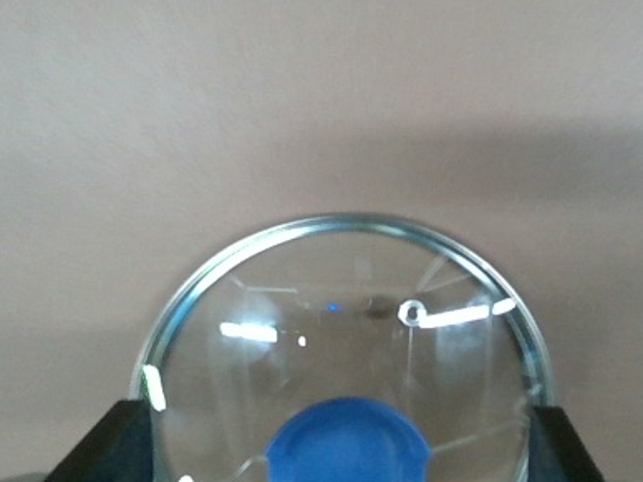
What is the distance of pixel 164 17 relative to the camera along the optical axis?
9.77 inches

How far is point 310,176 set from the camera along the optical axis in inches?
10.18

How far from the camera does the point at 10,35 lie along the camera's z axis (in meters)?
0.25

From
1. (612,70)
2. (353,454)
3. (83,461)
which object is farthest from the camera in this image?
(612,70)

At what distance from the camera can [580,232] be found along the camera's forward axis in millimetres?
261

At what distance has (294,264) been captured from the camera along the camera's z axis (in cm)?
26.4

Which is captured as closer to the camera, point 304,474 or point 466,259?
point 304,474

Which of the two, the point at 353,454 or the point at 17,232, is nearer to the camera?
the point at 353,454

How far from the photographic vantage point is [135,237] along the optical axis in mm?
264

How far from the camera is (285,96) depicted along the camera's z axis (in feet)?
0.83

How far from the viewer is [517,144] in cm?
25.5

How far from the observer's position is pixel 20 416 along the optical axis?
278 millimetres

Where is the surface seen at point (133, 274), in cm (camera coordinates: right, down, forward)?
(-7.5, 1.3, 26.7)

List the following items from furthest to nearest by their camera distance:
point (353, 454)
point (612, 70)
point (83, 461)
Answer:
point (612, 70) > point (353, 454) > point (83, 461)

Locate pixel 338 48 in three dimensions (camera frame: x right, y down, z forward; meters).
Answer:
(0.007, -0.076, 0.249)

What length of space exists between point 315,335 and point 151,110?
0.364ft

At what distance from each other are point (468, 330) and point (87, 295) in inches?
6.12

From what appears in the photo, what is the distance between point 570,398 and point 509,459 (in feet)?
0.12

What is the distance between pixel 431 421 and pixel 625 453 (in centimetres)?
9.0

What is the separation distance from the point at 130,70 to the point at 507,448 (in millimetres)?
221

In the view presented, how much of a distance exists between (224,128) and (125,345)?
9.7cm

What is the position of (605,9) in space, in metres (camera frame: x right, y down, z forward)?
(0.115, -0.094, 0.244)

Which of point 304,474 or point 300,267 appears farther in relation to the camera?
point 300,267
